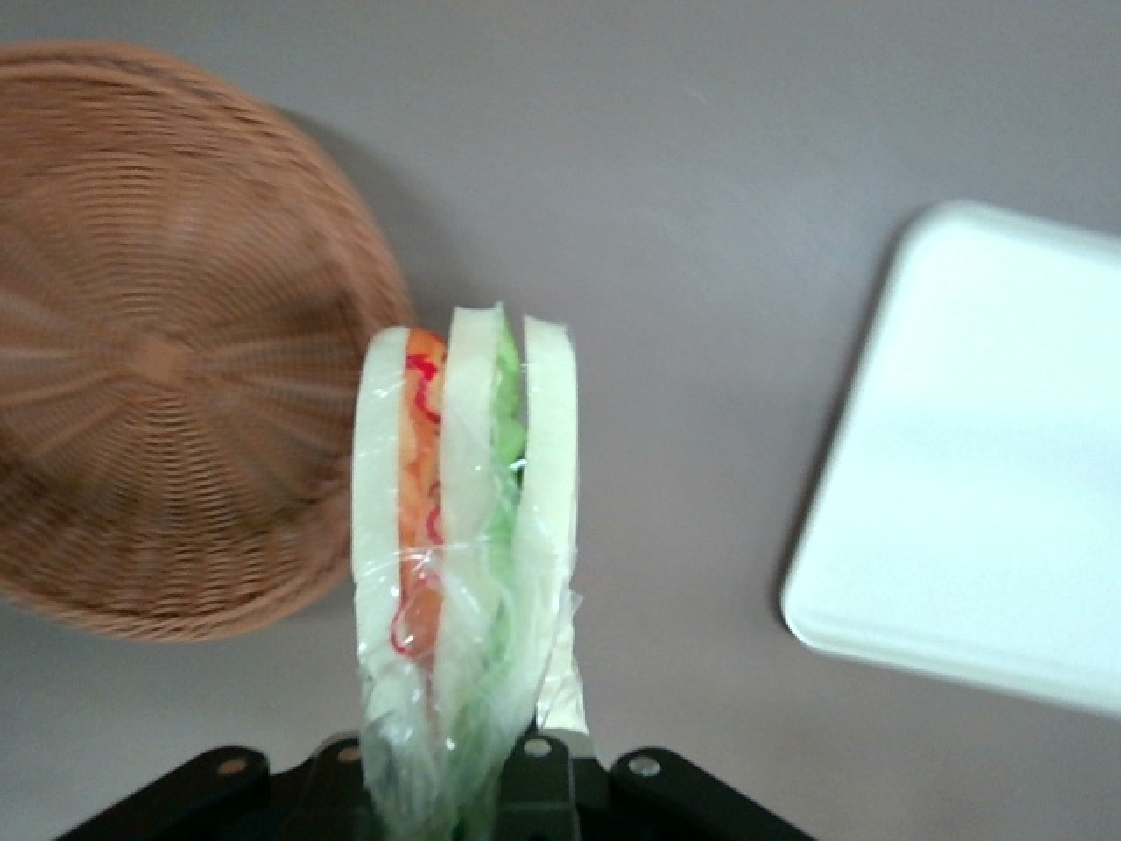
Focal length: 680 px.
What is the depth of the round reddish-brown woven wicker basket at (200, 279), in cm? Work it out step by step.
True span ~ 27.9 cm
Edges: (205, 74), (205, 638)
Apparent span = 638 - 74 = 564 px
Depth = focal length * true span / apparent span = 680 * 27.9 / 564 = 33.6 cm
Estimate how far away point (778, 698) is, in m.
0.43
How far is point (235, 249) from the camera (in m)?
0.35
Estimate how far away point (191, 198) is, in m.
0.35
